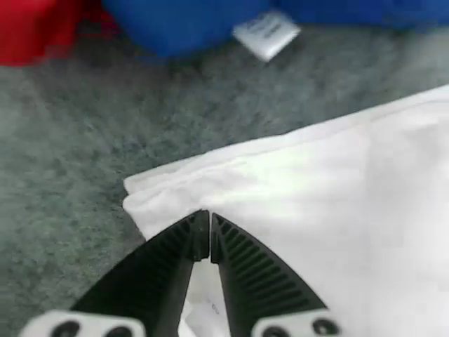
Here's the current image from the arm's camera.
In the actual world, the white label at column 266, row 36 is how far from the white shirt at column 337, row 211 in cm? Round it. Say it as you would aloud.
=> Eight centimetres
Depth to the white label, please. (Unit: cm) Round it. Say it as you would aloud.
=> Ten centimetres
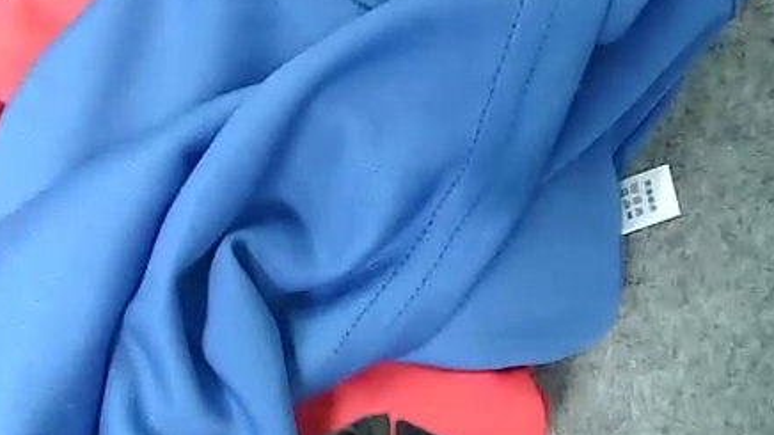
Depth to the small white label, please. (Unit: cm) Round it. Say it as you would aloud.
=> Twenty-one centimetres
